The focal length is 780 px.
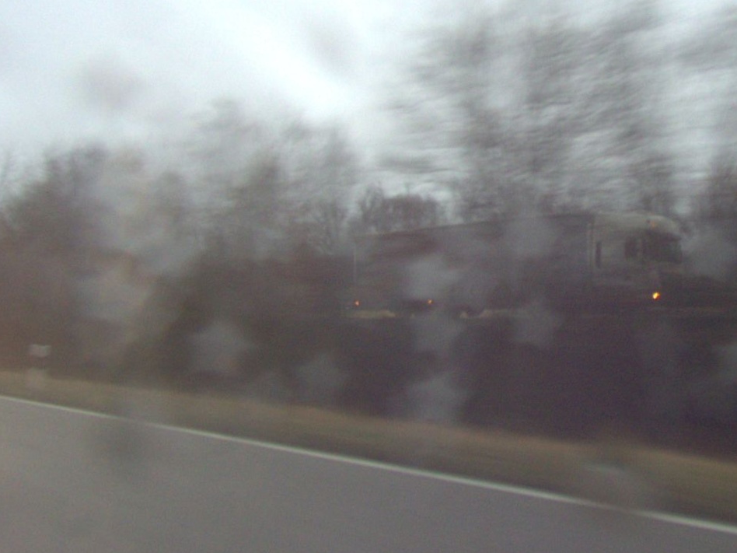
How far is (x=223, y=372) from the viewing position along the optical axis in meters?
18.9

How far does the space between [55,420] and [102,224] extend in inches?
495

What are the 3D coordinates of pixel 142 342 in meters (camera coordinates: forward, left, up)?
(20.92, 5.69, -1.67)

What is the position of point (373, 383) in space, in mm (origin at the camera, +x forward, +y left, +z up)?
(14618, -129, -1937)

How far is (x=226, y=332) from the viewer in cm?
1868

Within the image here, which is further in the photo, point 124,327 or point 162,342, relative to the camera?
point 124,327

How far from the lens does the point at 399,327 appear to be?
14608 millimetres

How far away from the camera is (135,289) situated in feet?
82.8

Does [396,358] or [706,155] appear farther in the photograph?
[396,358]

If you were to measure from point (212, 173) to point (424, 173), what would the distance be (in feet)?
25.7

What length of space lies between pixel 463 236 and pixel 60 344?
45.6 ft

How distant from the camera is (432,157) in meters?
20.1

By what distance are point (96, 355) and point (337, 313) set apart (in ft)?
33.3

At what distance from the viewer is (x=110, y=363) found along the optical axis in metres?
22.1

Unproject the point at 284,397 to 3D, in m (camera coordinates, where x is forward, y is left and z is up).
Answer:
(16.96, 1.73, -2.53)

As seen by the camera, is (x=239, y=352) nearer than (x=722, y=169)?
No

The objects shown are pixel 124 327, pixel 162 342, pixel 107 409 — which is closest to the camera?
pixel 107 409

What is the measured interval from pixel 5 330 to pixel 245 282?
661 centimetres

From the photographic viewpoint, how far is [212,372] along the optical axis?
730 inches

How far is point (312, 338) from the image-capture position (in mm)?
16390

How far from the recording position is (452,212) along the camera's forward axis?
1802 cm

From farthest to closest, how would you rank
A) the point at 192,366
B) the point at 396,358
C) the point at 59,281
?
the point at 59,281, the point at 192,366, the point at 396,358

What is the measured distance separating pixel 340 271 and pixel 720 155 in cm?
760
